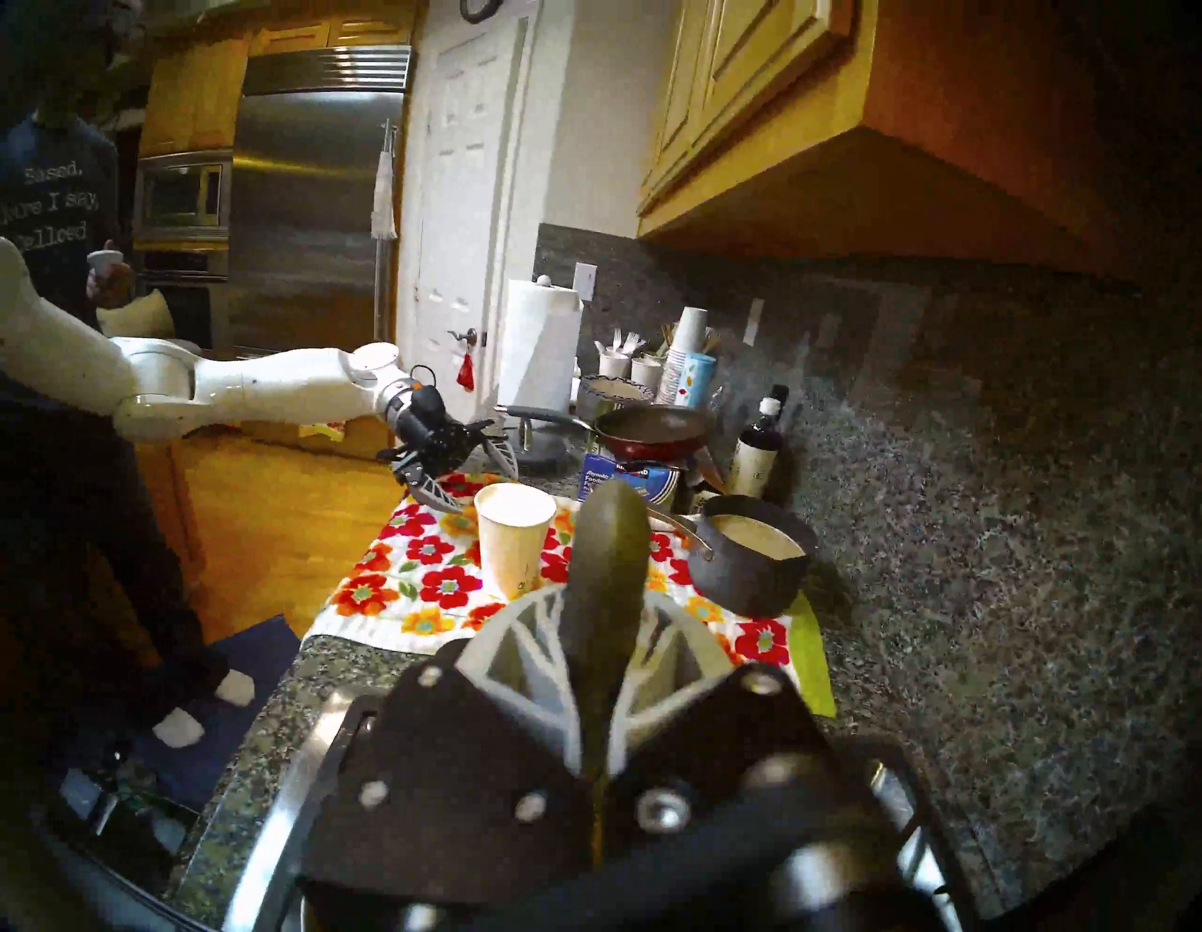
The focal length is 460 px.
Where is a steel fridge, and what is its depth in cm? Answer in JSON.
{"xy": [319, 111], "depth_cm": 178.4}
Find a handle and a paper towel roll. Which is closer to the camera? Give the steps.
Handle: pixel (523, 409), depth: about 80.5 cm
Paper towel roll: pixel (540, 337), depth: about 89.3 cm
Depths: 80.5 < 89.3
Closer: handle
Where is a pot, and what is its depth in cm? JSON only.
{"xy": [753, 584], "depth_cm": 51.4}
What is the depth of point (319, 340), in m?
2.188
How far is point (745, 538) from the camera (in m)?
0.605
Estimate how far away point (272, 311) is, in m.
2.132
